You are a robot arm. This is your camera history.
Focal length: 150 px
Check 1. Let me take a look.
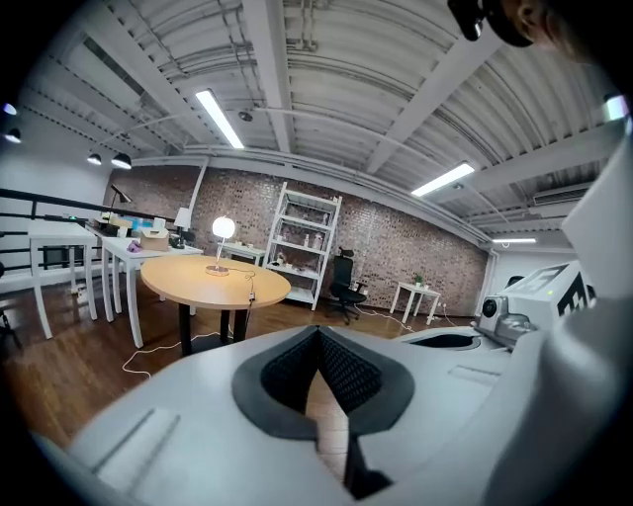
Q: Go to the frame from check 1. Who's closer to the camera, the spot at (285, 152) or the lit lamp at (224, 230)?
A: The lit lamp at (224, 230).
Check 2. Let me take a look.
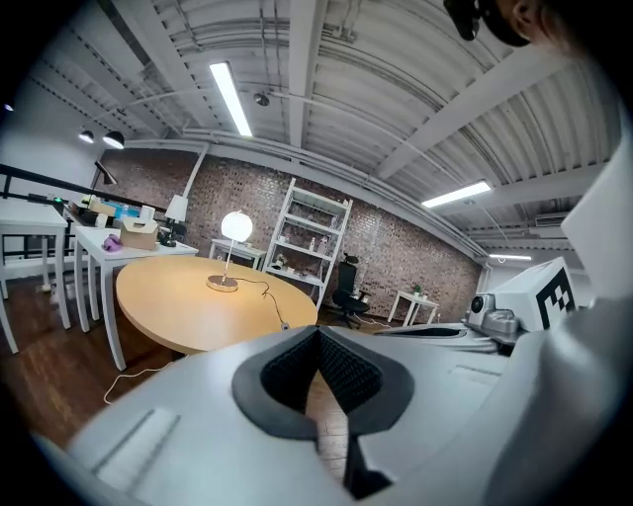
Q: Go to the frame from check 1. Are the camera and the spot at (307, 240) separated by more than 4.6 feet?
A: Yes.
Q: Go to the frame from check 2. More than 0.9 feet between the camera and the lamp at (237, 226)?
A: Yes.
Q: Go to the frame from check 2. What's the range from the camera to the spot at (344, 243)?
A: 9.5 feet.
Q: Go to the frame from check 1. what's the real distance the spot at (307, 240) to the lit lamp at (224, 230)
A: 5.4 feet.
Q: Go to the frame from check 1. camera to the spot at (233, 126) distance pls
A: 7.0 feet.
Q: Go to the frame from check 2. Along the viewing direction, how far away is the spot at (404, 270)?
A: 10.2 feet.
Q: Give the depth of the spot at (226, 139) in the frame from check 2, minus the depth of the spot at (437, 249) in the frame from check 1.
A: -3.4 feet.
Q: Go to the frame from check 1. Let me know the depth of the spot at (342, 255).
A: 9.0 feet.
